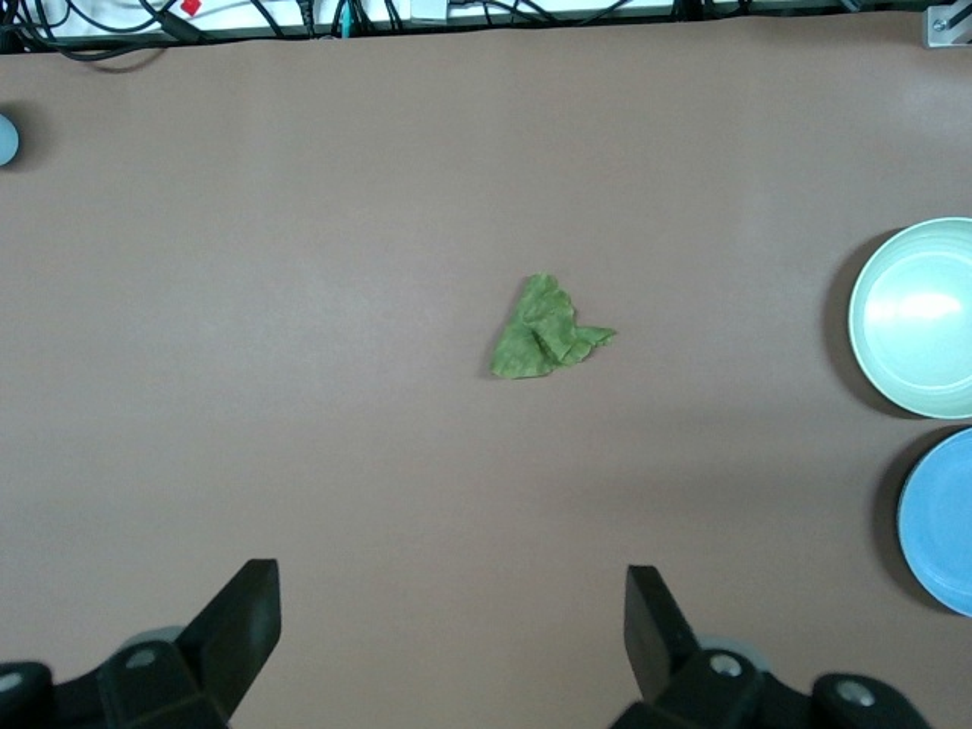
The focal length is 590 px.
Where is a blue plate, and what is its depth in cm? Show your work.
Position in the image: (936, 500)
Edge pixels: (934, 447), (934, 596)
Apparent span = 596 - 447 = 149 px
Physical span ≈ 14.8 cm
Distance from the camera = focal length × physical span / apparent span = 590 × 14.8 / 149 = 58.6 cm
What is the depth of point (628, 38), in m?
0.612
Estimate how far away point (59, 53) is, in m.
0.632
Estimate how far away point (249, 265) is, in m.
0.625
